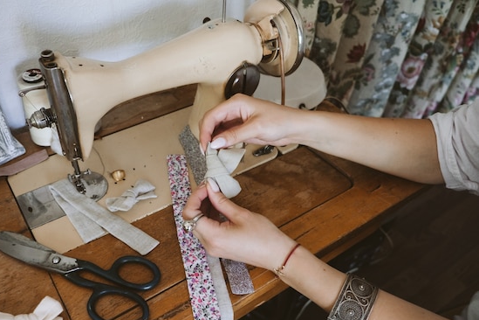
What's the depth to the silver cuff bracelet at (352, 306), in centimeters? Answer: 73.1 cm
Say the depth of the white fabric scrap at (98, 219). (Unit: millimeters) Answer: 787 mm
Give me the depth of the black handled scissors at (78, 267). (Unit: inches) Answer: 28.5 in
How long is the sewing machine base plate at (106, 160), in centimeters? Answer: 35.6 cm
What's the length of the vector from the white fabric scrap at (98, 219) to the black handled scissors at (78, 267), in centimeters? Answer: 8.3 cm
